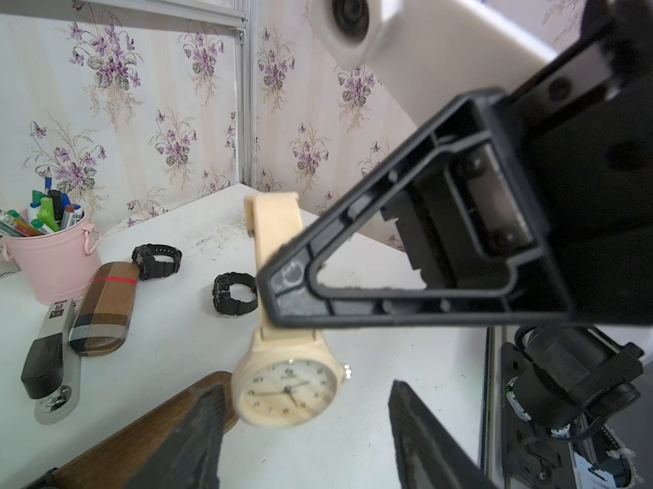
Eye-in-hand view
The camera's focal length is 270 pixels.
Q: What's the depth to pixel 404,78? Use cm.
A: 11.8 cm
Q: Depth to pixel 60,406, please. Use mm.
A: 286 mm
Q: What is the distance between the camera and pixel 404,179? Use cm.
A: 7.7 cm
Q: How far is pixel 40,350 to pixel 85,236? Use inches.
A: 6.4 in
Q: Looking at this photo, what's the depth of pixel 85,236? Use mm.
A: 381 mm
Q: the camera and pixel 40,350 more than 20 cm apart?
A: yes
